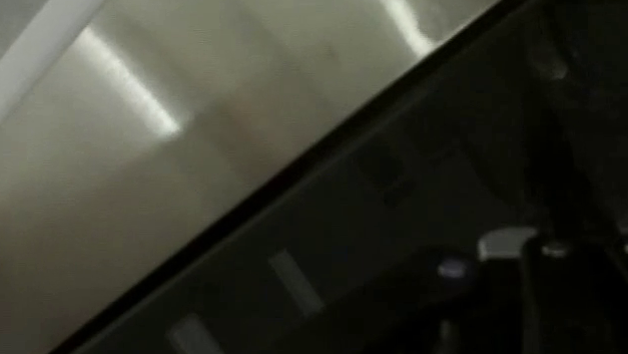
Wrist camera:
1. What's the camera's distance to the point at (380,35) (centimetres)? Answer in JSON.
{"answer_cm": 19.4}
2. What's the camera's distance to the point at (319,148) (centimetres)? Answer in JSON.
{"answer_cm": 21.5}
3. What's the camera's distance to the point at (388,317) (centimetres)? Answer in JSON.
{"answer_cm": 10.8}
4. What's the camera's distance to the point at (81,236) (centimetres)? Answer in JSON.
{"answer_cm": 27.7}
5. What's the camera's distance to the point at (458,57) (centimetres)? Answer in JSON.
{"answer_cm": 18.4}
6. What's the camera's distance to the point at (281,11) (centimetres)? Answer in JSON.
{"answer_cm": 20.6}
